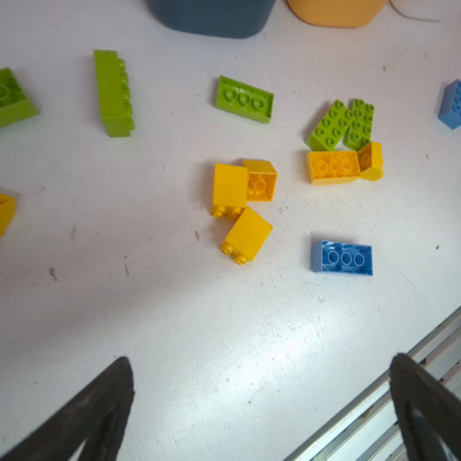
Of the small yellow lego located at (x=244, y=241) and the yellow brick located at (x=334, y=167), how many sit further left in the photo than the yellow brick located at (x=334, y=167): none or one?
one
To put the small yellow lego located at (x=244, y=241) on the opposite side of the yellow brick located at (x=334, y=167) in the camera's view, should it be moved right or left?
right
